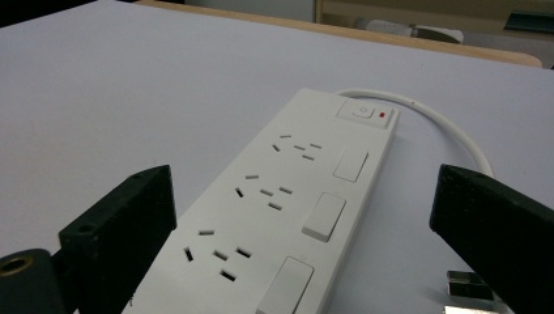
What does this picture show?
A white multi-socket power strip lying on a table between two dark gripper fingers.

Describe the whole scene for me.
A white power strip with several sockets and switches lies on a pale table, with its white cable curving along the right side. Dark gripper fingers reach in from the left and right edges, and a metallic plug-like part sits near the bottom right. A wooden edge and some blurry items are visible in the background.

i need the depth for the surface at column 42, row 107
I need it in centimetres. Number only.
29.3

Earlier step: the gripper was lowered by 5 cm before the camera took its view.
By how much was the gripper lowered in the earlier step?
5 cm

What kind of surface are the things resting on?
A plain, pale tabletop

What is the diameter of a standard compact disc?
12 cm

